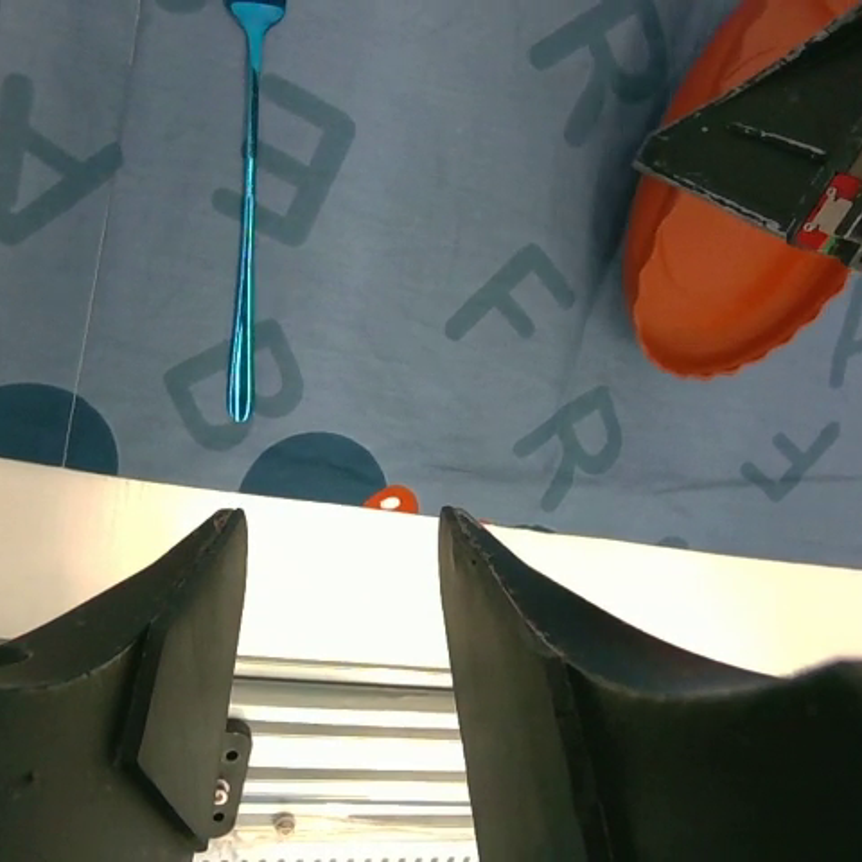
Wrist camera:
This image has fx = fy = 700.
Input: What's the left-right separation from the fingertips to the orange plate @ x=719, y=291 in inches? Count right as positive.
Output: +7.3
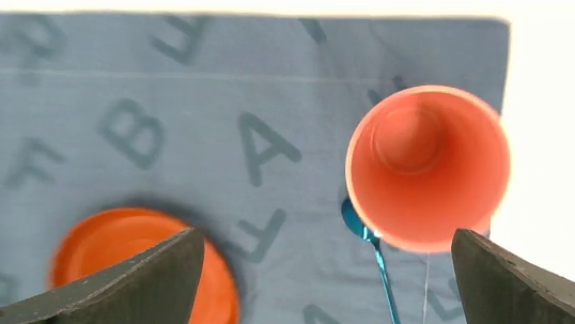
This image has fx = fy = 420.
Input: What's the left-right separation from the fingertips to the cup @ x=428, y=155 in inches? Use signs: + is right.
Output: +3.1
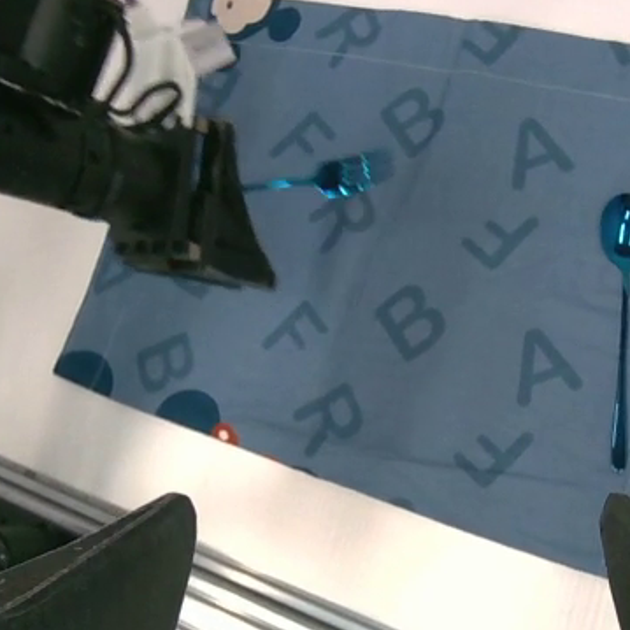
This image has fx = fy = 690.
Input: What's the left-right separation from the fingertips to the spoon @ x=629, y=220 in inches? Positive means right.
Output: +6.6
